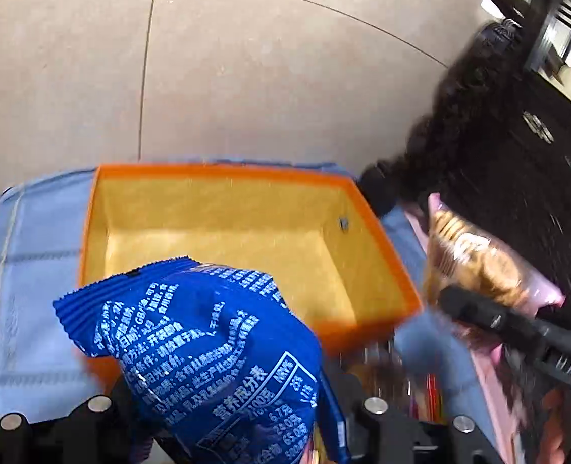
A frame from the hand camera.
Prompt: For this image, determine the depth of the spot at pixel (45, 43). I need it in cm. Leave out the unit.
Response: 24.5

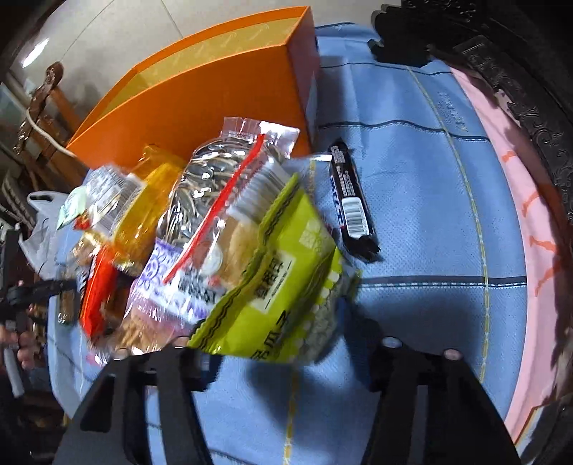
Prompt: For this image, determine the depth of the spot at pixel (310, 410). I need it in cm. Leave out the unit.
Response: 12.4

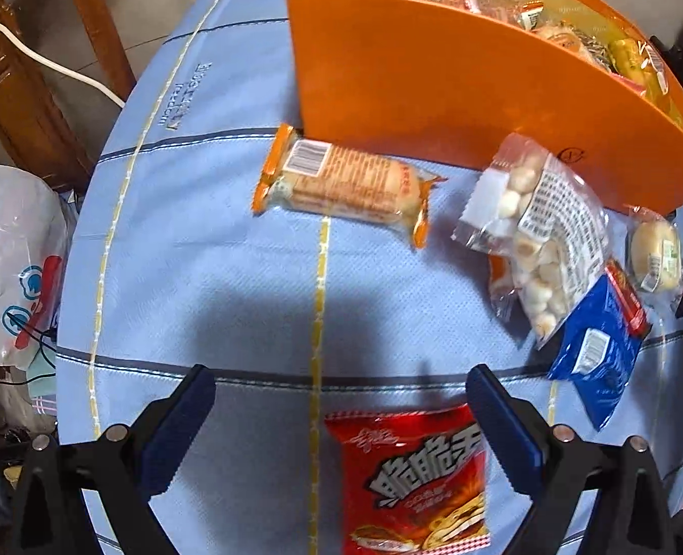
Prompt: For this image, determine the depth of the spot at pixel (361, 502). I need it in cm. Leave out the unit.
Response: 12.6

